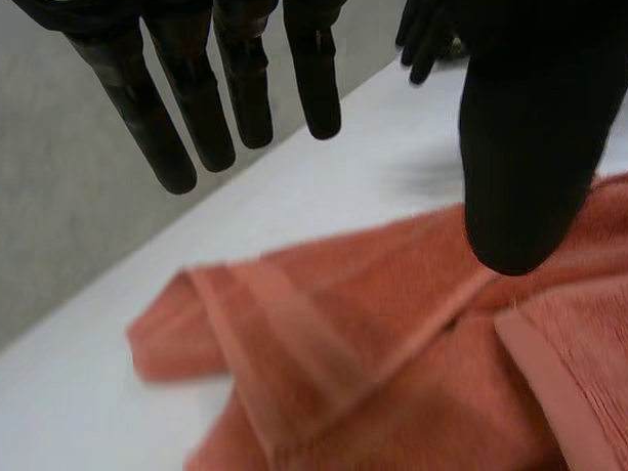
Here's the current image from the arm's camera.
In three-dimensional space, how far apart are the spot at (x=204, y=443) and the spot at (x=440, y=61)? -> 67.9 cm
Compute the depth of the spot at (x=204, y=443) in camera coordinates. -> 26.5 cm
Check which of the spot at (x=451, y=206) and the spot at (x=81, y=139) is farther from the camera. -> the spot at (x=81, y=139)
